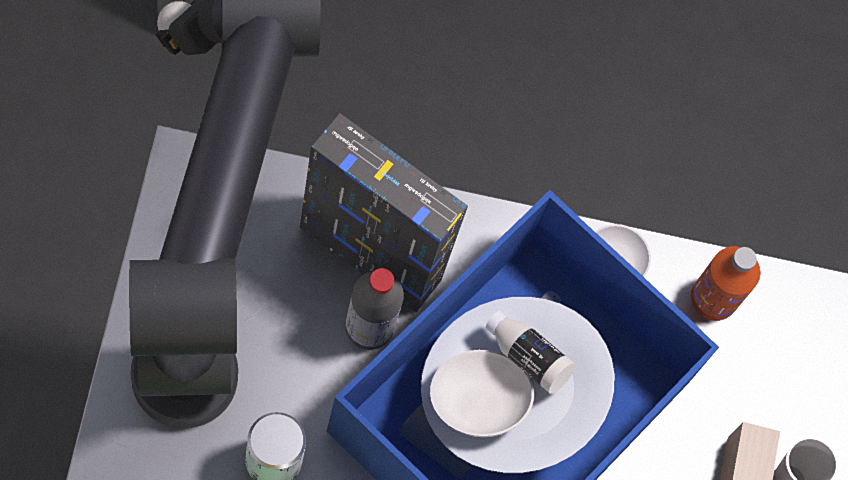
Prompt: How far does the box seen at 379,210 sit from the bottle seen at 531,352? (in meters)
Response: 0.27 meters

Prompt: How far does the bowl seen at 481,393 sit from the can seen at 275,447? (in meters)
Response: 0.28 meters

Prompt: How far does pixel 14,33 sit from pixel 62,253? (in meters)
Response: 0.45 meters

